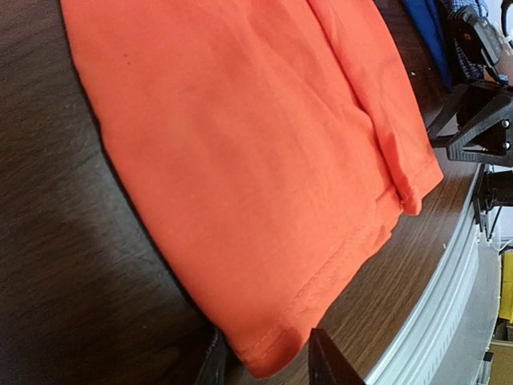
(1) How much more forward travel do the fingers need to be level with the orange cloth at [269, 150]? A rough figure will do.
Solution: 4 cm
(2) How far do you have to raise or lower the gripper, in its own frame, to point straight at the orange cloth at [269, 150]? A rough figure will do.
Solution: Up by 6 cm
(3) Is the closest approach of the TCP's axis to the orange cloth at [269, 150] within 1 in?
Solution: No
